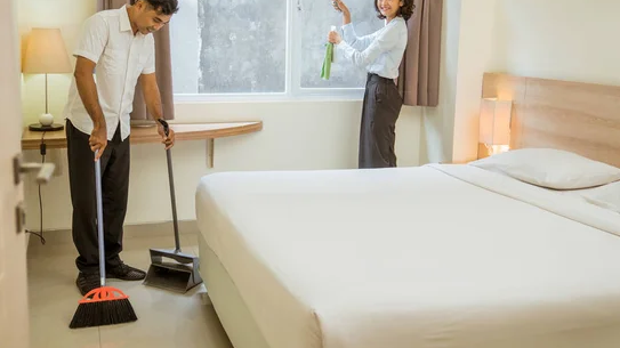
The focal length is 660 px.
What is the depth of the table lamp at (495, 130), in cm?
396.9
